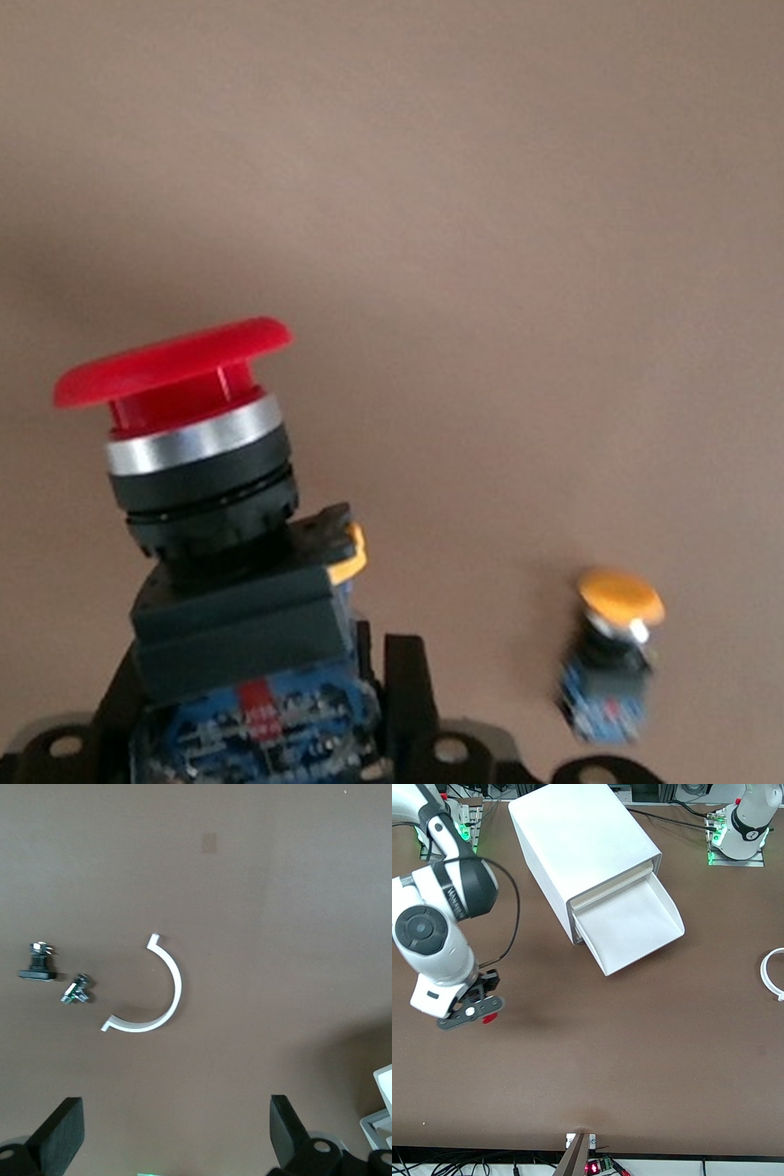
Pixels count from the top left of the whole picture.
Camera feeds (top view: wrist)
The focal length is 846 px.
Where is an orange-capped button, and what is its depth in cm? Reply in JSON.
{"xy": [615, 654], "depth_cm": 42.0}
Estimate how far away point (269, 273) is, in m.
0.382
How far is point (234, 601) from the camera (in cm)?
12.9
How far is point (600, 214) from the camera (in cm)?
39.3
